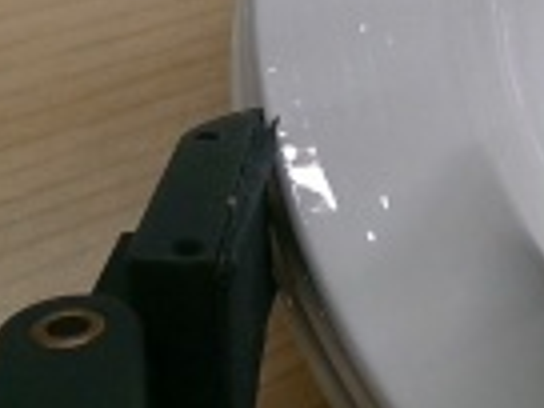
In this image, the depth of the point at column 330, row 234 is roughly 9.2 cm.
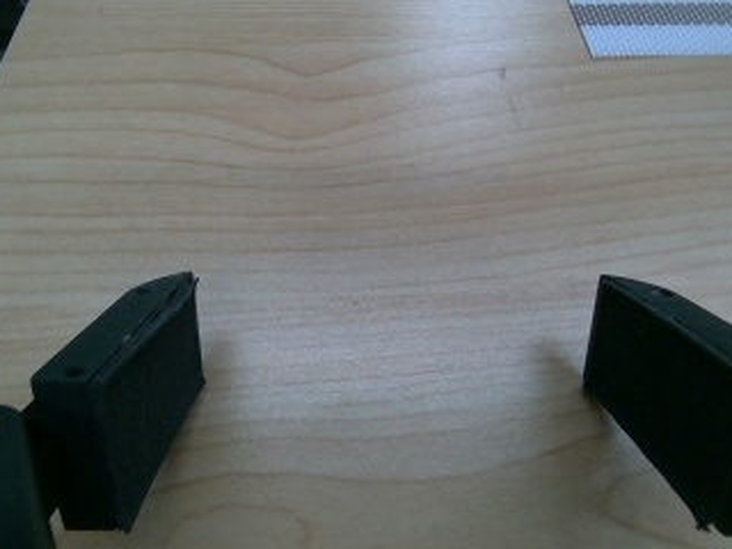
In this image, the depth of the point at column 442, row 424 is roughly 10.0 cm.
